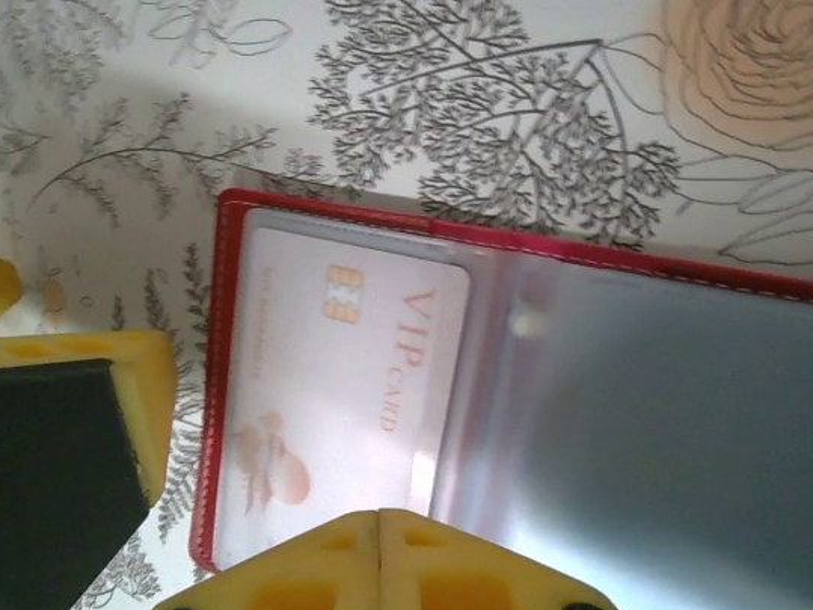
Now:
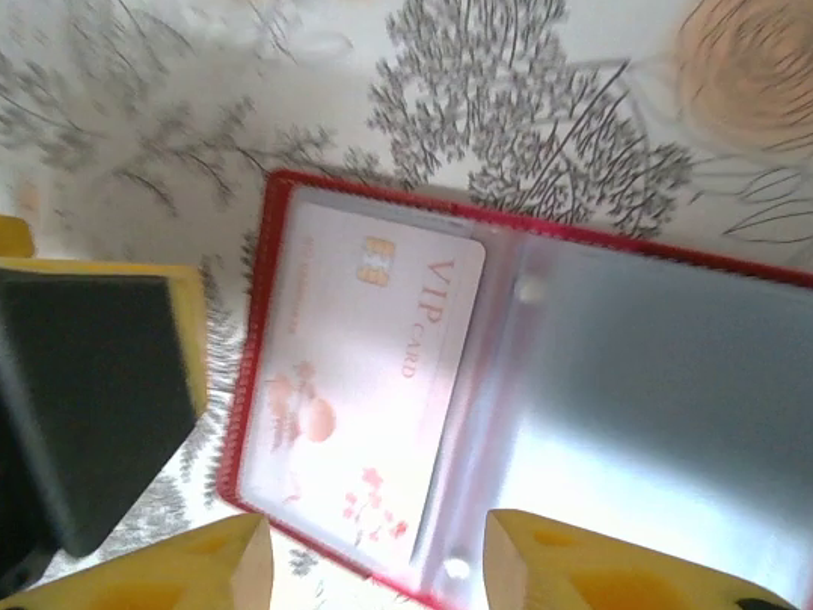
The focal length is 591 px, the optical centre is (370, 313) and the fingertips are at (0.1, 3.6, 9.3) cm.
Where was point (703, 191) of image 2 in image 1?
[694, 199]
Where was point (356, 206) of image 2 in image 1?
[318, 228]
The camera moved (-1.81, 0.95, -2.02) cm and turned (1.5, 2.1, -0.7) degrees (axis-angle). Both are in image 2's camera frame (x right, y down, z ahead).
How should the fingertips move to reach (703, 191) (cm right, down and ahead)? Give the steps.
In image 1: (694, 199)
Lens distortion: small
Corrected for the turn = (694, 199) rotated by (-1.5, -2.1, 0.7) degrees = (666, 221)
Shift in x = 666 - 703 = -37 px
Pixels from centre = 666 - 370 = 296 px
Depth = (focal length * move right - pixels from centre * move ahead) / shift = (591 * (-1.81) - 296 * (-2.02)) / (-37) = (-1069.71 - (-597.92)) / (-37) = -471.79 / (-37) = 12.8 cm
Right of the camera = (x - centre x) * depth / focal length = (703 - 370) * 12.8 / 591 = 7.2 cm
Down from the camera = (y - centre y) * depth / focal length = (191 - 313) * 12.8 / 591 = -2.6 cm
Offset = (right, down, depth) - fingertips = (7.2, -2.6, 12.8) - (0.1, 3.6, 9.3) = (7.1, -6.2, 3.5) cm
Between the fingers? no
